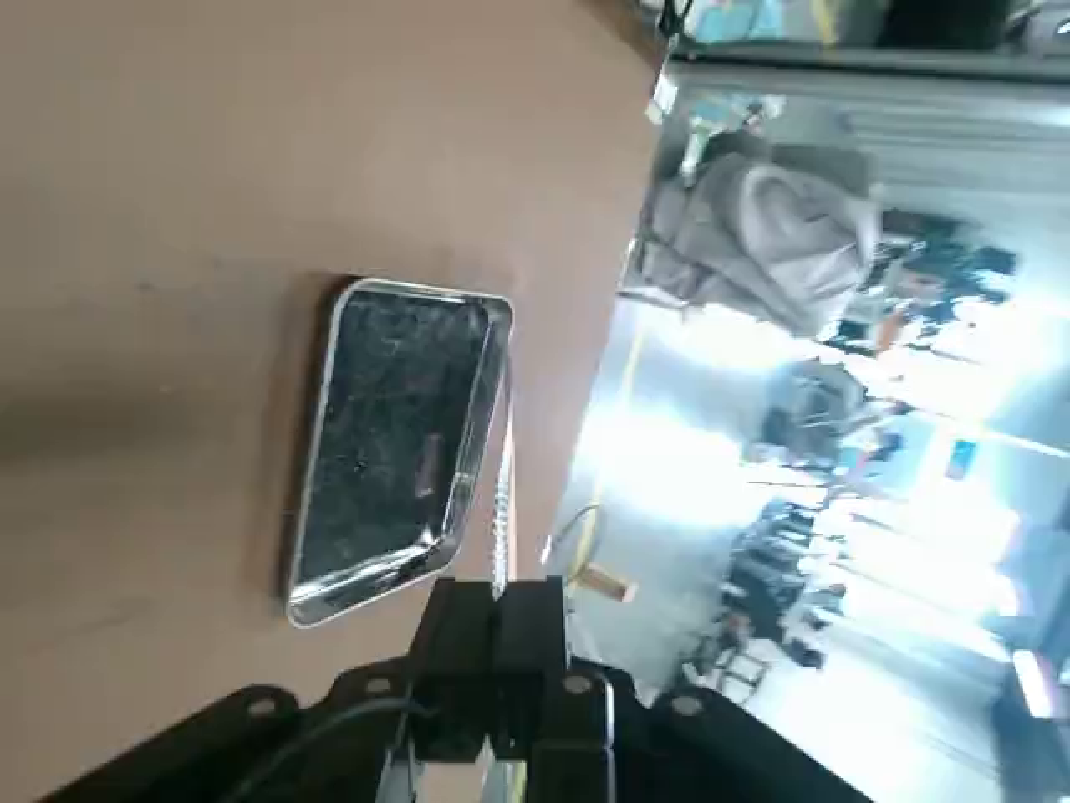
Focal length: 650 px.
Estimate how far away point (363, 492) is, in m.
0.515
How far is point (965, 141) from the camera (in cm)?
405.9
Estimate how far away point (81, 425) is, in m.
0.322
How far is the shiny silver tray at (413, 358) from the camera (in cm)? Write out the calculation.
Actual span: about 26.3 cm
Edges: (374, 598), (426, 288)
Span in the image = sqrt((426 - 374)^2 + (598 - 288)^2) = 314 px
Distance from the camera = focal length * actual span / span in the image = 650 * 26.3 / 314 = 54.4 cm
